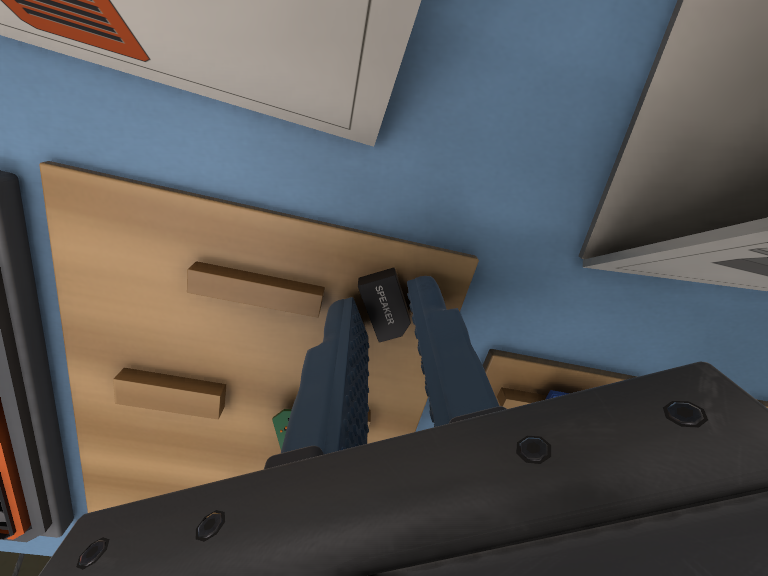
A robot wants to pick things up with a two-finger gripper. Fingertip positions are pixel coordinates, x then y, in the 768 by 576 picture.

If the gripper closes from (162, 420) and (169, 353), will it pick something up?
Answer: Yes

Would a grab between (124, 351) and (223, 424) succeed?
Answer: No

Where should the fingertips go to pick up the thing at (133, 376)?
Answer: [[174, 356], [174, 420]]

